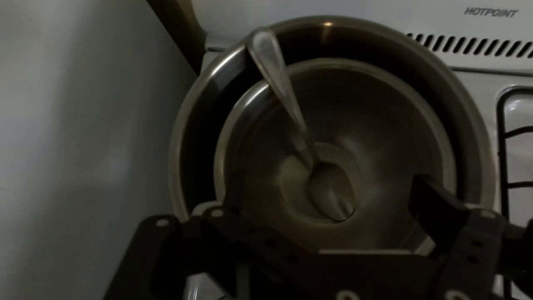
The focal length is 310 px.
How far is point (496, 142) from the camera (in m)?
0.337
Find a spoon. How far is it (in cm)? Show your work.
Pixel: (330, 190)
Opposite edges: (262, 27), (343, 220)
Size in the image = sqrt((343 - 262)**2 + (220 - 27)**2) = 209 px
True size ~ 18.8 cm
Distance from the camera = focal length * true size / size in the image = 310 * 18.8 / 209 = 27.9 cm
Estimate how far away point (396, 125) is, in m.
0.254
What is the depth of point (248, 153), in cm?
27.2
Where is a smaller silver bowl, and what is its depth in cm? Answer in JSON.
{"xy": [374, 124], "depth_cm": 26.7}
